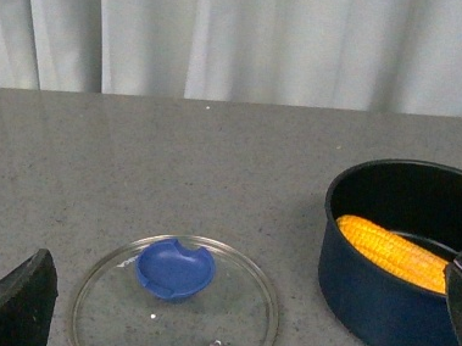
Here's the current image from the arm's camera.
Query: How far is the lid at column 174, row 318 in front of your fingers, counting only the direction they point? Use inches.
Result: 7.9 in
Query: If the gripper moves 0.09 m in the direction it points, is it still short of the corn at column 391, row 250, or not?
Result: yep
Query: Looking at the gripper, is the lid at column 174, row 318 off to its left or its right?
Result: left
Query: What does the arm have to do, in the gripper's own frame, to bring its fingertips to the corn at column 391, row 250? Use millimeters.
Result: 144 mm to the right, 183 mm down, 227 mm forward
